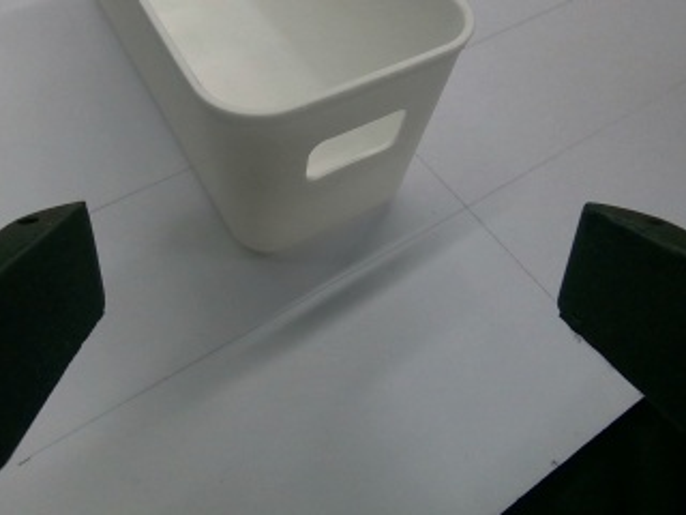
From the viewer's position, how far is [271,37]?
28.2 cm

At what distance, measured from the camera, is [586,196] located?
0.247 m

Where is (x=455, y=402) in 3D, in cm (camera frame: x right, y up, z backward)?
(4.4, -5.7, -18.7)

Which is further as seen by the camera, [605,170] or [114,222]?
[605,170]

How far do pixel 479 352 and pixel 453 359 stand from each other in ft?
0.038

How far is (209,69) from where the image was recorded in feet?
0.866

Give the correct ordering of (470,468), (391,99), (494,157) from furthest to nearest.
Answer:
(494,157), (470,468), (391,99)

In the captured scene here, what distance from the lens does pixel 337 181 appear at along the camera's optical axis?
7.13 inches

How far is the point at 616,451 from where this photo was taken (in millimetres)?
186

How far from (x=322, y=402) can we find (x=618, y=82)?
0.261 meters

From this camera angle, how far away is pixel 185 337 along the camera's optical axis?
0.186 metres

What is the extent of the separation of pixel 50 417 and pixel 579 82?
325 mm

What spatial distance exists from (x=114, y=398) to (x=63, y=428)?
0.021 m

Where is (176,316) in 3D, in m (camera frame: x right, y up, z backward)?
(-0.070, -0.025, -0.191)

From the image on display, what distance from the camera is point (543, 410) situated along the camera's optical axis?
0.190m

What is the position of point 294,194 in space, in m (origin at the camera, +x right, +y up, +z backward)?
(-0.018, 0.023, -0.170)

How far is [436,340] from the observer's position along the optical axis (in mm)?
199

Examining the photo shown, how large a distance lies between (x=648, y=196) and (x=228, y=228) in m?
0.213

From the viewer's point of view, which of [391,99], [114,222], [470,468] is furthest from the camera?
[114,222]

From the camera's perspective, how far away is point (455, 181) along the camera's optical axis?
243 millimetres

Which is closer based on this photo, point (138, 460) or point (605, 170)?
point (138, 460)

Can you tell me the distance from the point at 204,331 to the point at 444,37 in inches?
5.72
